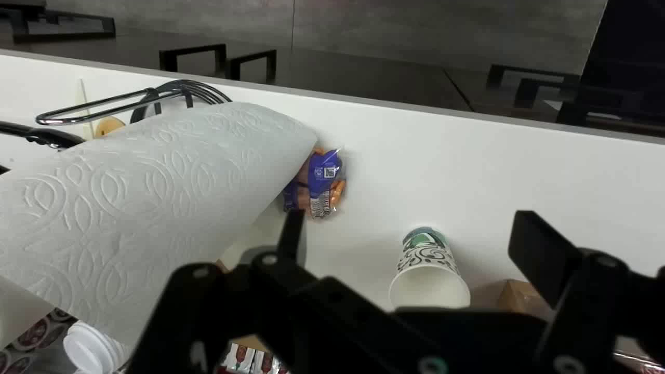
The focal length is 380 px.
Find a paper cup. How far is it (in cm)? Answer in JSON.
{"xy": [426, 259], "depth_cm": 42.7}
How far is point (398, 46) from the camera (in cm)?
138.0
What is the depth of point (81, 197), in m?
0.267
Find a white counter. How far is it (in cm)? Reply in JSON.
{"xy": [493, 171], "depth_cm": 46.7}
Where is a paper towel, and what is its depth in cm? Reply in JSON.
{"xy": [145, 202], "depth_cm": 29.6}
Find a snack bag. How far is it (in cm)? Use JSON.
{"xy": [322, 182], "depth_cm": 48.9}
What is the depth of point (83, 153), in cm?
29.9
